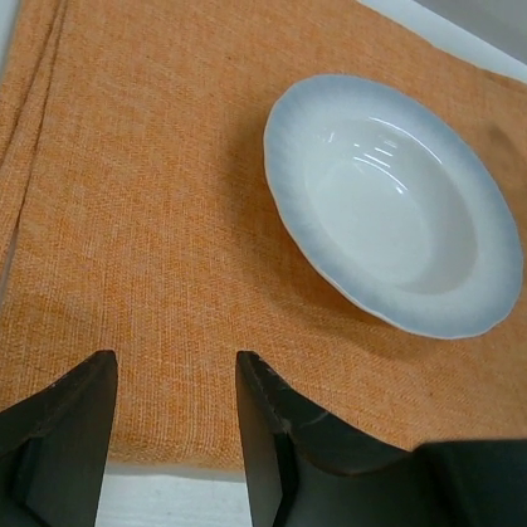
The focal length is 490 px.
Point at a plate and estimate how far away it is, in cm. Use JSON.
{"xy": [398, 214], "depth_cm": 32.1}
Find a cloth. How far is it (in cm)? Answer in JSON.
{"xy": [155, 254], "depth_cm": 24.1}
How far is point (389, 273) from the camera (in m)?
0.30
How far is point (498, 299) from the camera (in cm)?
28.1
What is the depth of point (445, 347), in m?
0.30
